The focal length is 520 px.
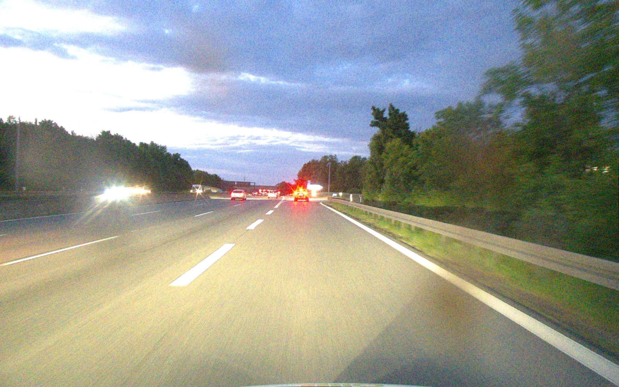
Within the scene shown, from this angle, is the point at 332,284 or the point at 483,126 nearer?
the point at 332,284

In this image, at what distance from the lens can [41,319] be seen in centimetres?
606

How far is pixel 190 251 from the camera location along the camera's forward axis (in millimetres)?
12730

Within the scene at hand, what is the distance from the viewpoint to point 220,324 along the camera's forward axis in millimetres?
5926

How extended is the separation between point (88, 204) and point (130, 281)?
27415 mm

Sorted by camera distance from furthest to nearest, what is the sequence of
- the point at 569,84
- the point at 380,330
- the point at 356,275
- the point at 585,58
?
the point at 569,84 > the point at 585,58 > the point at 356,275 > the point at 380,330

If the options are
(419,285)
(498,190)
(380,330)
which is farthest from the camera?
(498,190)

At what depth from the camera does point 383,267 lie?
10.2 meters

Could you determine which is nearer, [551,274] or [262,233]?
[551,274]

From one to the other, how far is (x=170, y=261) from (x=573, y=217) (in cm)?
1024

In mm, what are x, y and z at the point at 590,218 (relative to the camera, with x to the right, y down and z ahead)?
(5945, 584, 11235)

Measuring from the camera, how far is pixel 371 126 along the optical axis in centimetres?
4484

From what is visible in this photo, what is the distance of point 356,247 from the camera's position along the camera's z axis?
1375cm

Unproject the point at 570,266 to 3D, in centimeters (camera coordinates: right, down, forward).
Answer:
(346, 98, 702)

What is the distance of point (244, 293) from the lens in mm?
7620

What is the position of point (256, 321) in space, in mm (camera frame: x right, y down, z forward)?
(-675, 1446, 6031)

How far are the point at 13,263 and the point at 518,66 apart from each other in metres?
15.4

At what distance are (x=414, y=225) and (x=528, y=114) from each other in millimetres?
7961

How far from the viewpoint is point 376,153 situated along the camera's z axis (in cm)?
4259

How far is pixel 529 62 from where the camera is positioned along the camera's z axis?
17346 millimetres

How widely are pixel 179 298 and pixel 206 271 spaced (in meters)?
2.39

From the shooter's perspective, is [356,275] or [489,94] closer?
[356,275]

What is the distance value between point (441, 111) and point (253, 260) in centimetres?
2333
